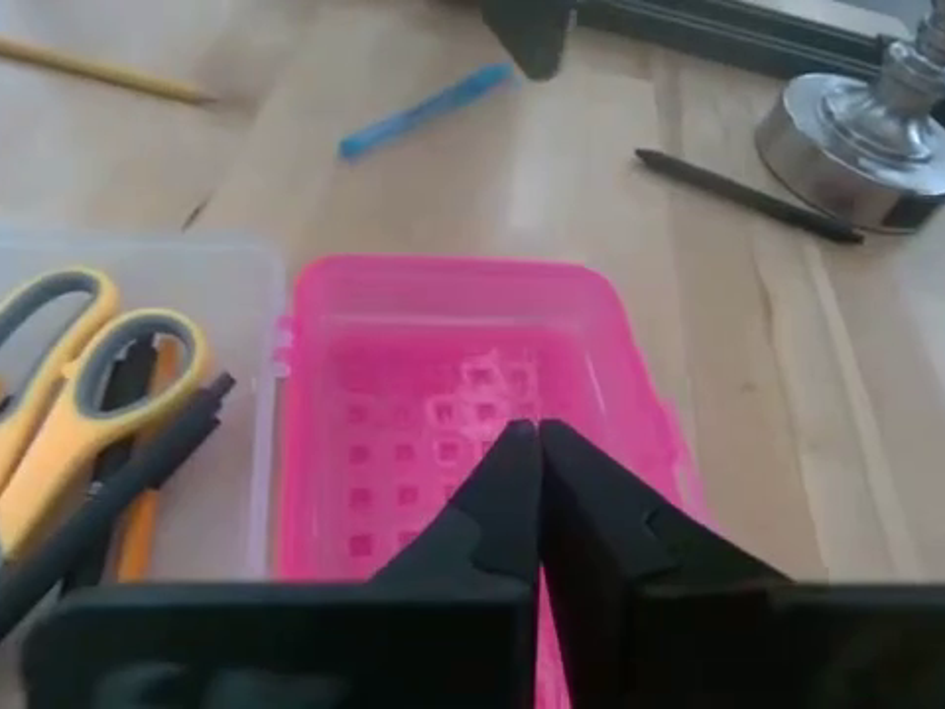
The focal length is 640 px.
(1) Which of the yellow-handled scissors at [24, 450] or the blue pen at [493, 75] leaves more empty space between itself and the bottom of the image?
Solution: The blue pen.
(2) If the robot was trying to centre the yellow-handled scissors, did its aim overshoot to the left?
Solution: No.
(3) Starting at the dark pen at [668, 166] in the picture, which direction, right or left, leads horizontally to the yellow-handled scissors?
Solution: Left.
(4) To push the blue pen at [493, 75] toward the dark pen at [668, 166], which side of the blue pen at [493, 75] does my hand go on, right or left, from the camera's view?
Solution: Left.
